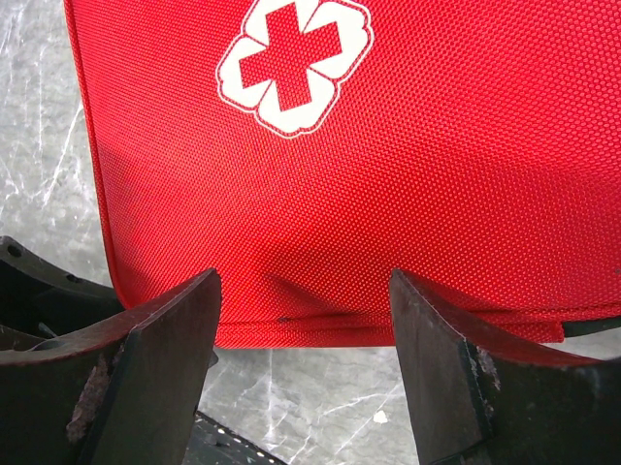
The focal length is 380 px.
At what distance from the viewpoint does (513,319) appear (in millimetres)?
133

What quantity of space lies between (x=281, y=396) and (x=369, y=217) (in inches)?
7.63

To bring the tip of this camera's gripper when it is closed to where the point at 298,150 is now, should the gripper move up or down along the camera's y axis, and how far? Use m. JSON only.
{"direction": "up", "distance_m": 0.052}

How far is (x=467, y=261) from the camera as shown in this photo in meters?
0.139

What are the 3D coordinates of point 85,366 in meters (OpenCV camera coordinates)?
(-0.039, 0.023, 0.064)

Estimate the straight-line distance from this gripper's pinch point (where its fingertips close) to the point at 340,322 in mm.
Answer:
31

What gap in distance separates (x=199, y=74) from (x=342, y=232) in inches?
3.85

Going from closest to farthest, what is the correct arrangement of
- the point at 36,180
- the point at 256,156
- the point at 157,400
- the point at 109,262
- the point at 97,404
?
1. the point at 97,404
2. the point at 157,400
3. the point at 256,156
4. the point at 109,262
5. the point at 36,180

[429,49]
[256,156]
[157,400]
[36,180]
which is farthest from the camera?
[36,180]

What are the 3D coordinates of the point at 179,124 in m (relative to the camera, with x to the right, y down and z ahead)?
(-0.066, -0.050, 0.180)

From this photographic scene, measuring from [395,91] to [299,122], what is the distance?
1.58 inches

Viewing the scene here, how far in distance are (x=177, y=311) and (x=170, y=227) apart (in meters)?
0.094

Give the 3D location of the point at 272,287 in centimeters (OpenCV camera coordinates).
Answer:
(-2.1, 2.6, 17.2)

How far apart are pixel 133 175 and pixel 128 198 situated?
0.040ft

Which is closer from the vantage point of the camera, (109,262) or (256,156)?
(256,156)

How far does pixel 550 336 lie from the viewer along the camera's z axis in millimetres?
130

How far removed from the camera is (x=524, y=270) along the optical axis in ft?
0.433

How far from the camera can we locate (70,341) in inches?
3.09

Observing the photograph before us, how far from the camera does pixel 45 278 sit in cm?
20.6

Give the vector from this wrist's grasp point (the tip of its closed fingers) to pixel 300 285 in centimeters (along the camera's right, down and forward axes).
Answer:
(-0.2, 0.5, 1.8)

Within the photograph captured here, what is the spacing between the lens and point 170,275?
19.0 cm

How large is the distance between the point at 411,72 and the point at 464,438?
11.9 cm

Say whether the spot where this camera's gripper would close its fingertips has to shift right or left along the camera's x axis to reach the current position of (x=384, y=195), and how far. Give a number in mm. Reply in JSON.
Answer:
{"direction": "right", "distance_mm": 31}

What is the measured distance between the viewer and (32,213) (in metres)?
0.388

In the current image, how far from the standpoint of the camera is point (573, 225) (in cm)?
12.6

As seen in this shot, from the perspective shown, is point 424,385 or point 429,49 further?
point 429,49

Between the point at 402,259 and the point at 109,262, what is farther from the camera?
the point at 109,262
